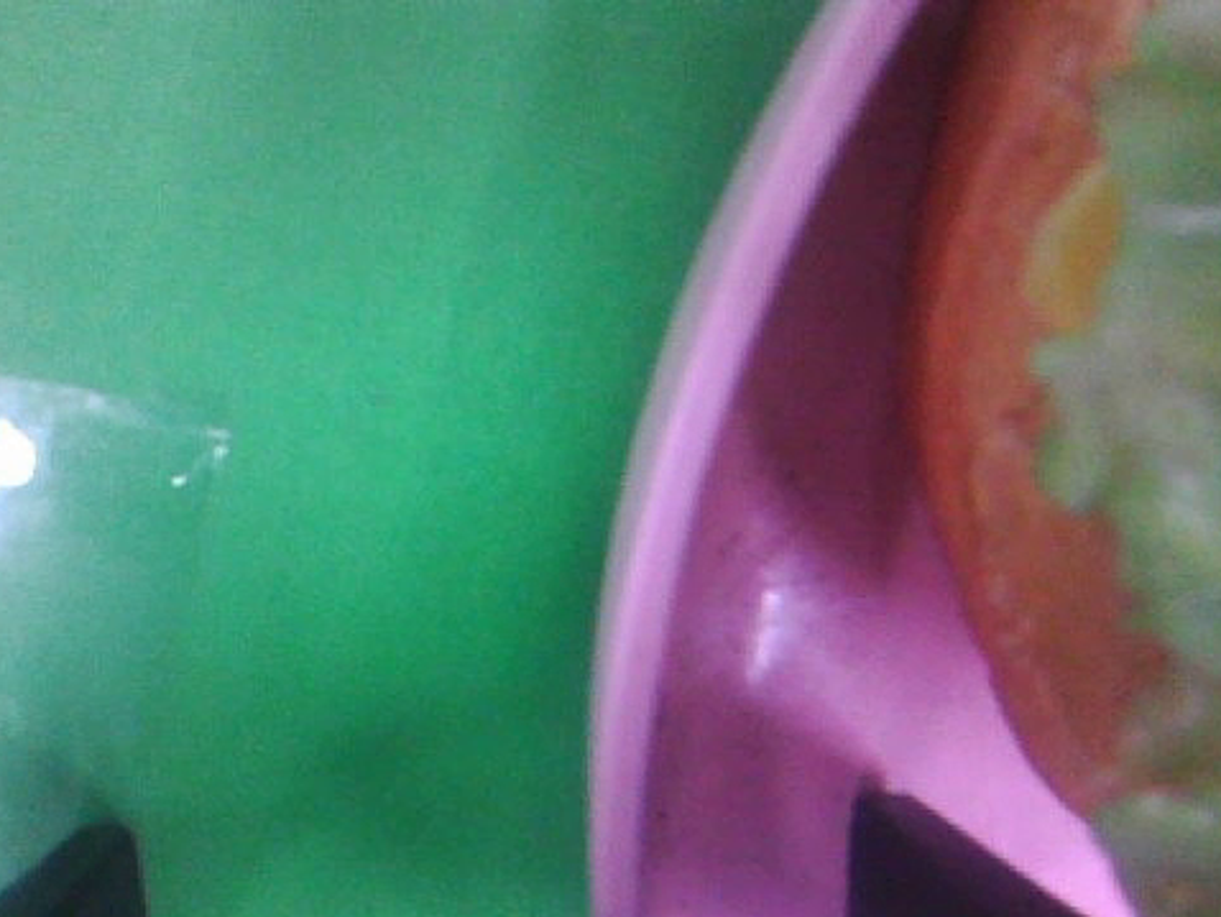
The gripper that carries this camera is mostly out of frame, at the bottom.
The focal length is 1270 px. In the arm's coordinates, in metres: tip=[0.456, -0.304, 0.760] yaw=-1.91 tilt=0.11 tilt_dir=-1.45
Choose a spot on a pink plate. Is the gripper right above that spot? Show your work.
Pink plate: pixel (683, 642)
Going straight down, the gripper lands at: (479, 884)
Offset right in the picture ≈ 0.017 m
Offset up in the picture ≈ 0.027 m
Picture right, in the arm's axes = (cos(yaw), sin(yaw)) = (cos(-1.91), sin(-1.91)) = (-0.333, -0.943)
Picture up, in the arm's axes = (-sin(yaw), cos(yaw)) = (0.943, -0.333)
Move = offset right × picture right + offset up × picture up = 0.017 × (-0.333, -0.943) + 0.027 × (0.943, -0.333) = (0.020, -0.025) m
Target = tip + move = (0.456, -0.304) + (0.020, -0.025) = (0.476, -0.329) m
Distance to move = √(0.020² + (-0.025)²) = 0.032 m
Lined up (within 0.02 m)? 0.032 ≥ 0.02, so no
